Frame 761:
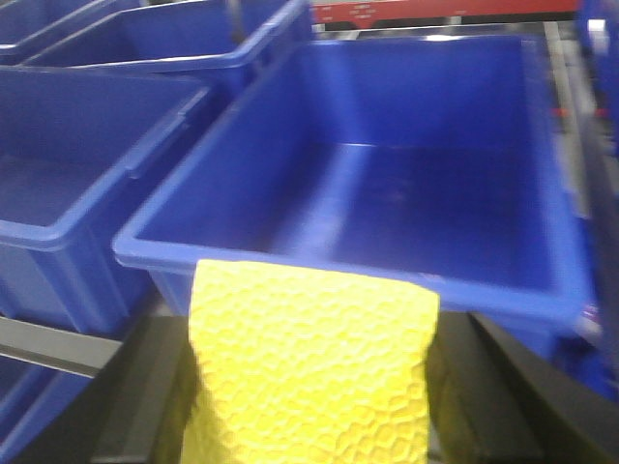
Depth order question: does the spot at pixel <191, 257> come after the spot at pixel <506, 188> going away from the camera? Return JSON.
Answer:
{"answer": false}
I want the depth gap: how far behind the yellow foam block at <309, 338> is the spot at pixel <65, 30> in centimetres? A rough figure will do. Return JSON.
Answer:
{"answer_cm": 83}
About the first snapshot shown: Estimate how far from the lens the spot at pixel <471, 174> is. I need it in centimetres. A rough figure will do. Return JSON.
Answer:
{"answer_cm": 68}
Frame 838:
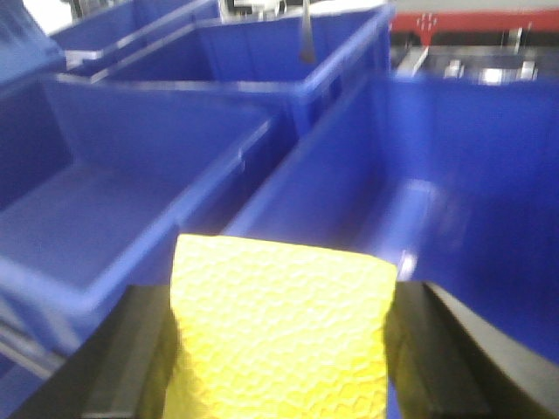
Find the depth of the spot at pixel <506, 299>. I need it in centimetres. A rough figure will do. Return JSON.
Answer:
{"answer_cm": 47}
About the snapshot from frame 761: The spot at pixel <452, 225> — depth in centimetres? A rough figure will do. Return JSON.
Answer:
{"answer_cm": 61}
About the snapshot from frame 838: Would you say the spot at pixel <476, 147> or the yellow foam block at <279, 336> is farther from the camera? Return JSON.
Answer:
{"answer": "spot at pixel <476, 147>"}
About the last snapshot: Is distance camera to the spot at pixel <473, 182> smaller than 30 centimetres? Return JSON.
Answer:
{"answer": false}
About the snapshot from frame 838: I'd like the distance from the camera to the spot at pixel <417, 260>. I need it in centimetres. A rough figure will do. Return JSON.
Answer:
{"answer_cm": 54}
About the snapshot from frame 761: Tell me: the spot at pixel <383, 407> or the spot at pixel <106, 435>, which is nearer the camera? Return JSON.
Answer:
{"answer": "spot at pixel <106, 435>"}
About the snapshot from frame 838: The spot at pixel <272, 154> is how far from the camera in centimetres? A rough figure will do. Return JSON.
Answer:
{"answer_cm": 57}
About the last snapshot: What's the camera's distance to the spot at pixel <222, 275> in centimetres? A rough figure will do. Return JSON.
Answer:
{"answer_cm": 11}
